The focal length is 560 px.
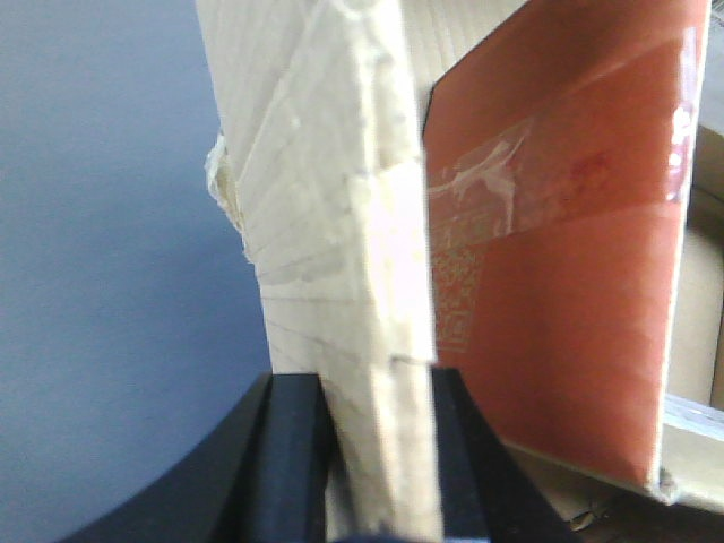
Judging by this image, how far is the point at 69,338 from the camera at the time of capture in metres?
0.45

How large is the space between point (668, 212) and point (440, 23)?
7.81 inches

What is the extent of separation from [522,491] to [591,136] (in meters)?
0.12

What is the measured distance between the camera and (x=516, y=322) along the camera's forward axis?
0.19 metres

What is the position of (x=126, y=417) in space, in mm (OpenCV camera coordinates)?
(-176, 136, 447)

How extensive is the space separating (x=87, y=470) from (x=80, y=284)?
14.8 centimetres

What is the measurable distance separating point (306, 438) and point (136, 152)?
1.644 ft

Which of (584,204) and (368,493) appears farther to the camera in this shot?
(584,204)

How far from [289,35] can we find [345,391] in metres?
0.06

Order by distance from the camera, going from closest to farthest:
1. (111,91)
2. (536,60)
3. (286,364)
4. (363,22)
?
(363,22) → (286,364) → (536,60) → (111,91)

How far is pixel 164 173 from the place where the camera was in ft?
1.74

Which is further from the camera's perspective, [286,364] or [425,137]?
[425,137]

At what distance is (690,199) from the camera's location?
32.7cm

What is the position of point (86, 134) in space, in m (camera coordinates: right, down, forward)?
(-0.245, -0.105, 0.529)

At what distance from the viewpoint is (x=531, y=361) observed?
177 mm

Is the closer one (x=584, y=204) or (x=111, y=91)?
(x=584, y=204)

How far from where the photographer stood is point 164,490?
0.08 metres

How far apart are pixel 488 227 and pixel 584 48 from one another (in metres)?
0.07

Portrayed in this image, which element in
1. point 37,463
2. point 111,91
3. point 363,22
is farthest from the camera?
point 111,91

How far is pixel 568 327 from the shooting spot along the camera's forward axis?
0.16m

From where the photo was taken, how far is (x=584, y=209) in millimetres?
161

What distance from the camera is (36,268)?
46.8 centimetres

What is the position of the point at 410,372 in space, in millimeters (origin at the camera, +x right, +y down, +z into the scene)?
(9, 17, 77)
